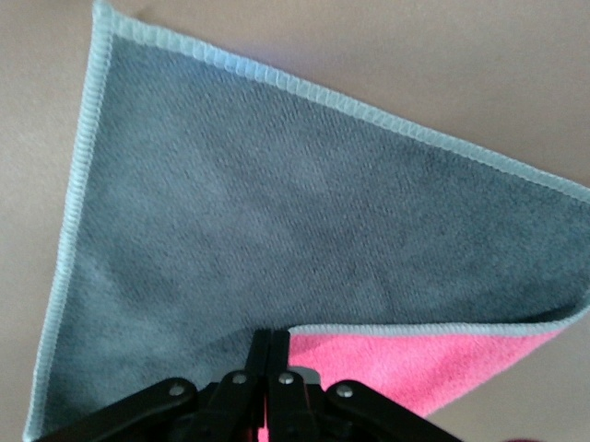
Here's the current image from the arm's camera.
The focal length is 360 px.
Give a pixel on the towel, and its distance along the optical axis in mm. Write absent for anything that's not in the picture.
x=277, y=221, 150mm
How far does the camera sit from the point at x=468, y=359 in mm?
About 175mm
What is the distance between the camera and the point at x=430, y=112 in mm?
About 144mm
